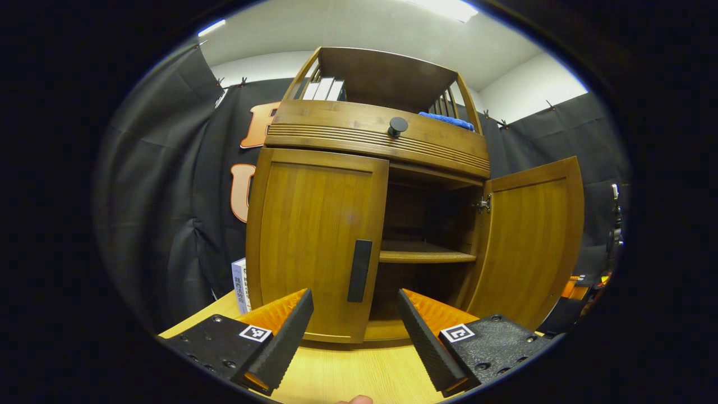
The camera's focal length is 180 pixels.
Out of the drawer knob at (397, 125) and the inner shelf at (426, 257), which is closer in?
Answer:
the drawer knob
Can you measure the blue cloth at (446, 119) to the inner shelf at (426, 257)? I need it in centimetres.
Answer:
41.8 centimetres
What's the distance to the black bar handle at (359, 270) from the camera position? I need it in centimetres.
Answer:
30.7 centimetres
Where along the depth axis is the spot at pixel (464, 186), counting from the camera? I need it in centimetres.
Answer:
43.8 centimetres
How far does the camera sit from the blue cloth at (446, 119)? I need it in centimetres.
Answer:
40.3 centimetres
